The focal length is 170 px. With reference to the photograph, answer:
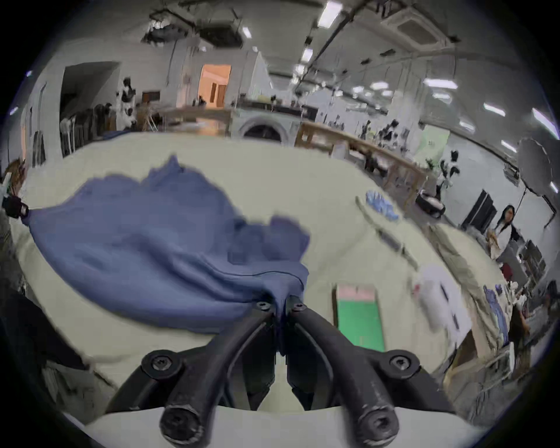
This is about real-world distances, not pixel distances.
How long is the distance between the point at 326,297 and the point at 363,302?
61mm

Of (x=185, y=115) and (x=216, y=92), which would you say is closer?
(x=185, y=115)

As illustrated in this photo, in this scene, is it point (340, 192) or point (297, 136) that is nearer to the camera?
point (340, 192)

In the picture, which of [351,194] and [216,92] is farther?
[216,92]

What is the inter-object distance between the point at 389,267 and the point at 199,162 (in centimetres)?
61.1

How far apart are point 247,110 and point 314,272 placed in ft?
4.719

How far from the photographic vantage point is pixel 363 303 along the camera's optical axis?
204 millimetres

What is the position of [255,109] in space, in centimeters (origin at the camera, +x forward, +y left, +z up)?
(117.4, 20.9, 97.1)

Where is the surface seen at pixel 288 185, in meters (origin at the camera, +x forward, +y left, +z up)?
(0.472, -0.023, 0.111)

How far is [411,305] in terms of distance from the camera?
0.209 metres

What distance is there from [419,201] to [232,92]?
21.545 ft

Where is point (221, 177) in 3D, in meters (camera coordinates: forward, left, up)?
(0.432, 0.163, 0.131)

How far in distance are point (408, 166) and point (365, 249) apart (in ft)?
6.089

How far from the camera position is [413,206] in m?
2.656

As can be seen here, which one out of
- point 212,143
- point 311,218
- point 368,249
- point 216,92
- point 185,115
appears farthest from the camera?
point 216,92

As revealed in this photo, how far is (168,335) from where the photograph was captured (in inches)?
4.93

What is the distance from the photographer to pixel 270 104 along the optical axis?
1155mm

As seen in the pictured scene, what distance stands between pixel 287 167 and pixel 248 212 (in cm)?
35.2

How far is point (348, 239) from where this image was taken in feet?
1.059

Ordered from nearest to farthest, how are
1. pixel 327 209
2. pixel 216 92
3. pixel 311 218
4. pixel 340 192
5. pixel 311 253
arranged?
1. pixel 311 253
2. pixel 311 218
3. pixel 327 209
4. pixel 340 192
5. pixel 216 92

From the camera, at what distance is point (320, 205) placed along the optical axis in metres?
0.418

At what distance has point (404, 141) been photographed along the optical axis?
4506 mm

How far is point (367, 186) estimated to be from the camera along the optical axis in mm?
692
